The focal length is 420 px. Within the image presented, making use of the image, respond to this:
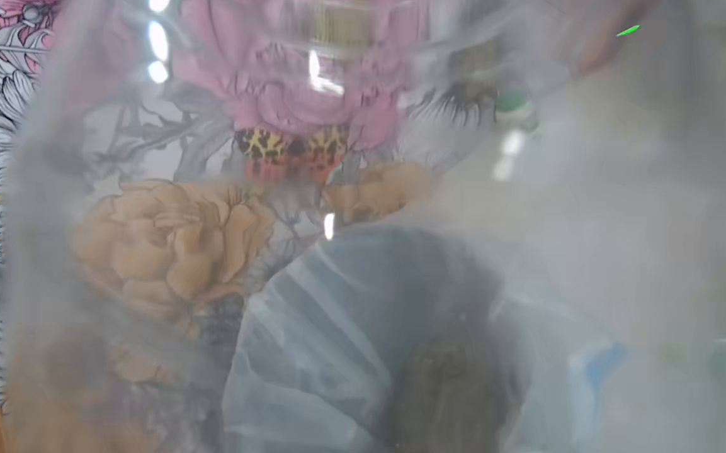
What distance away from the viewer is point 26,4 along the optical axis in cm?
37.1

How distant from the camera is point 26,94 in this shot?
0.399m

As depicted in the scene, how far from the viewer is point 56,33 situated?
1.274 feet

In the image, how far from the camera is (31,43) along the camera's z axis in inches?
15.12

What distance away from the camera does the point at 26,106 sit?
40.3 centimetres

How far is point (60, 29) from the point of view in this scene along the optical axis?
0.388 m

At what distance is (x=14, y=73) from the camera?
0.388 meters
